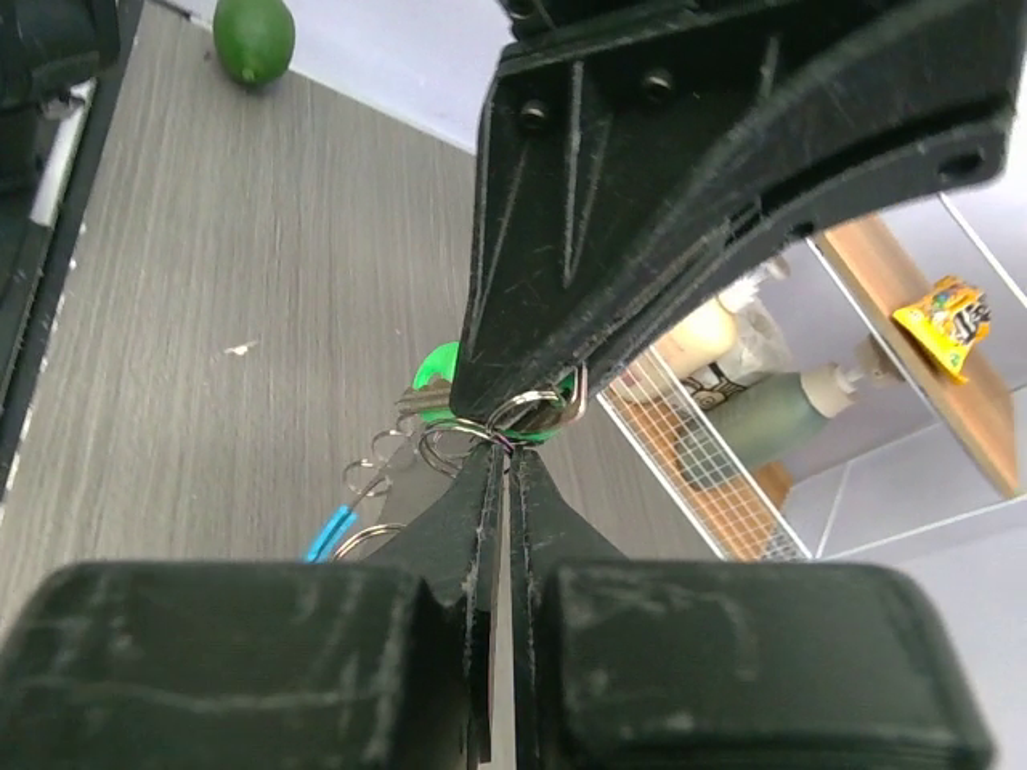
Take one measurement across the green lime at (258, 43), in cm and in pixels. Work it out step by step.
True span: about 6.1 cm
Opposite edges: (215, 43), (294, 43)
Span in the image = 294 - 215 = 79 px
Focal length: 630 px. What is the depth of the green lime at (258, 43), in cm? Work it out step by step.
Depth = focal length * true span / span in the image = 630 * 6.1 / 79 = 48.6 cm
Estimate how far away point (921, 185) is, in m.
0.128
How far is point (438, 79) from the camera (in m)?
0.688
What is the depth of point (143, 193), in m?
0.420
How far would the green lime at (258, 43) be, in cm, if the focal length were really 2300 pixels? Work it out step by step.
Depth = focal length * true span / span in the image = 2300 * 6.1 / 79 = 177.6 cm
